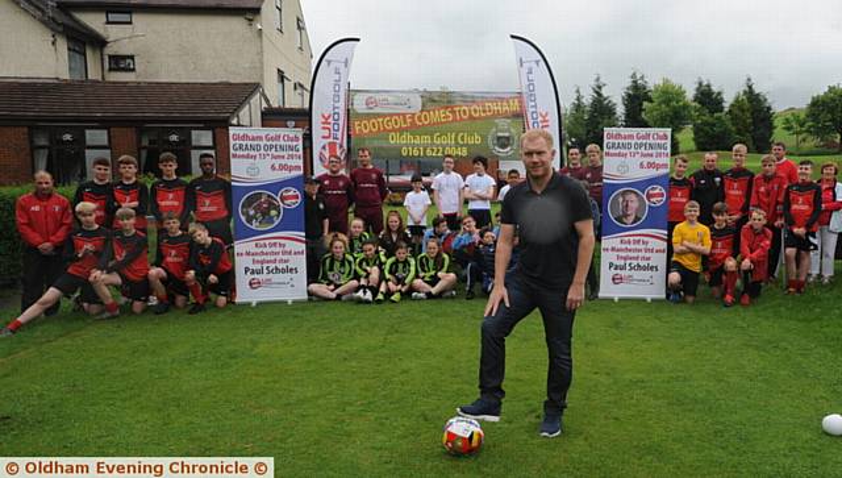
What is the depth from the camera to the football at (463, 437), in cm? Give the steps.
Edge pixels: (442, 435), (484, 435)
True size across the view ≈ 24.0 cm
Size in pixels = 484 - 442 = 42 px
Focal length ≈ 610 px
Distance from the camera = focal length × true size / size in pixels = 610 × 24.0 / 42 = 348.6 cm
